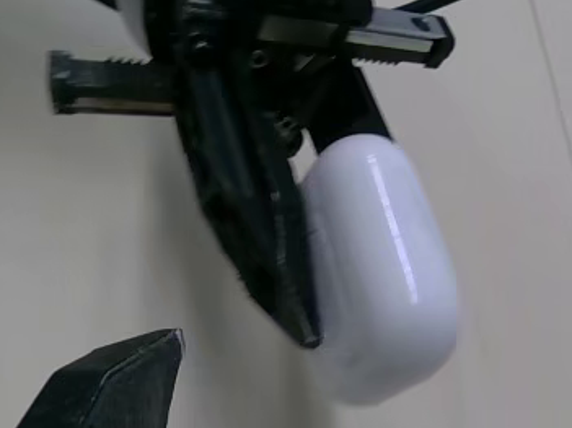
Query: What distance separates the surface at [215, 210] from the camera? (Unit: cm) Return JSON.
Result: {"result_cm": 14.3}
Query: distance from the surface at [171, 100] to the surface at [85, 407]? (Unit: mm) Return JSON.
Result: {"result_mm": 111}
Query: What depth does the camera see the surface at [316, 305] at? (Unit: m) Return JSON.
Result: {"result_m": 0.127}
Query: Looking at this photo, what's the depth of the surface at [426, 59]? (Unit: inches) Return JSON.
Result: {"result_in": 7.3}
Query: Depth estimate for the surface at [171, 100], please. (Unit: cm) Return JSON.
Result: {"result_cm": 16.9}
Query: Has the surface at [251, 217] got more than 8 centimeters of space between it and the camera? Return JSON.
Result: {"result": true}
